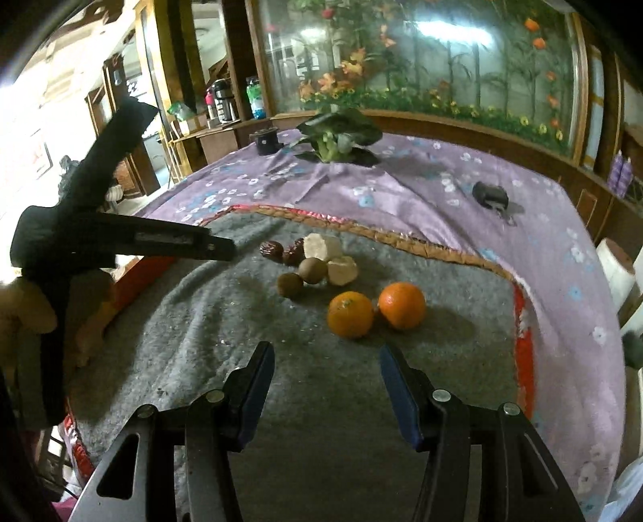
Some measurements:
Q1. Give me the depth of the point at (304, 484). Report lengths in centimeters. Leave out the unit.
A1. 11.0

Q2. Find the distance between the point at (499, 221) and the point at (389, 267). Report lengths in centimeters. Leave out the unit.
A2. 19.7

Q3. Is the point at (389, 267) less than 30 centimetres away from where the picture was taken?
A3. yes

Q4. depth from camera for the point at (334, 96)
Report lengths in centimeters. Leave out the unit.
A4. 109.9

